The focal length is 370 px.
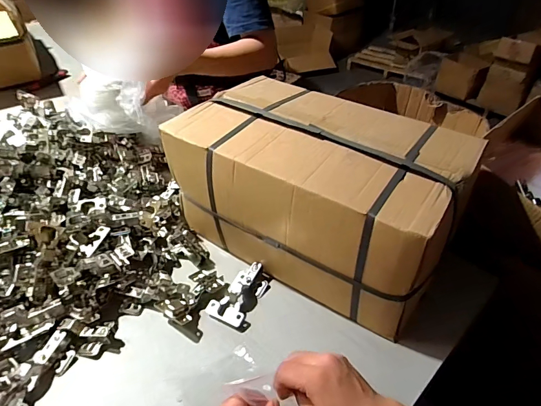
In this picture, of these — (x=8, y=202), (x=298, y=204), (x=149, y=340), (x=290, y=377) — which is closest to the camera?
(x=290, y=377)

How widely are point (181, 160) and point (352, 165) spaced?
0.896ft

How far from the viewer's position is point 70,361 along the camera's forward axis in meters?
0.54

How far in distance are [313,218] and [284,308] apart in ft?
0.58

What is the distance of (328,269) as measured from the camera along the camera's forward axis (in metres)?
0.51

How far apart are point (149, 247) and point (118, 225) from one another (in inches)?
2.63

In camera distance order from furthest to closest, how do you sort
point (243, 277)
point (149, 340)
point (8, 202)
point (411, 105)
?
point (411, 105) → point (8, 202) → point (243, 277) → point (149, 340)

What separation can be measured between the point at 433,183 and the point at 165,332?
438 millimetres

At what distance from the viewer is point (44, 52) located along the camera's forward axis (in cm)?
150.9

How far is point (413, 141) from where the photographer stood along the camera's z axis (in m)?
0.54

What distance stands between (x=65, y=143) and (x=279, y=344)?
0.60 m

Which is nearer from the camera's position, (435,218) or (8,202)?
(435,218)

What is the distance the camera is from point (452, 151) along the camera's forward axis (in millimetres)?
522

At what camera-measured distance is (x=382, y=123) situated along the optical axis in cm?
59.3

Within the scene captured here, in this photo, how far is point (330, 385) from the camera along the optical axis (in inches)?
14.23

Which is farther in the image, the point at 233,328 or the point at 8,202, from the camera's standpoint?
the point at 8,202

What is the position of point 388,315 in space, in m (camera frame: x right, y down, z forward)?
(0.170, 0.161, 0.515)

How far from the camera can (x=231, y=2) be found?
846mm

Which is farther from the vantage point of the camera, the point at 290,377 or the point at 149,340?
the point at 149,340

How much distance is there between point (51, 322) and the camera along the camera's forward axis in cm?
55.9

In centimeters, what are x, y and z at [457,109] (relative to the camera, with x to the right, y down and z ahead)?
(56.8, -28.4, 107.0)

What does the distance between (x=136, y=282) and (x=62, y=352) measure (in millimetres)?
132

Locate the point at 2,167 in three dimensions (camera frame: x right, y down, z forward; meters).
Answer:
(-0.474, -0.064, 0.705)
